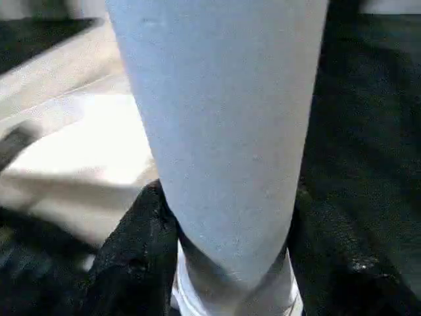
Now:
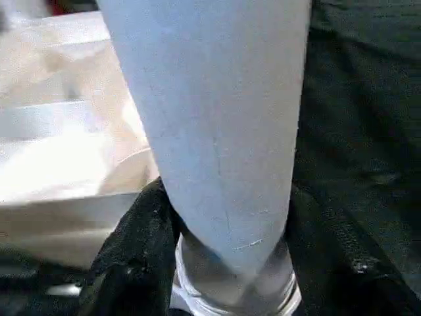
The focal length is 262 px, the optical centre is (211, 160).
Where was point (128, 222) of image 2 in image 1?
on the gripper
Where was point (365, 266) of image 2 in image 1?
on the gripper
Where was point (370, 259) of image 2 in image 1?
on the gripper
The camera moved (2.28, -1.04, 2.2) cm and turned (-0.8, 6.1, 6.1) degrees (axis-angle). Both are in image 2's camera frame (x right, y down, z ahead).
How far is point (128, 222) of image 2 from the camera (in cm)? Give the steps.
Match in image 1: it moves with the camera, so can't triangulate
Estimated depth ≈ 7.5 cm
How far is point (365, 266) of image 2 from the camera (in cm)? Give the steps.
Match in image 1: it moves with the camera, so can't triangulate
Estimated depth ≈ 5.8 cm
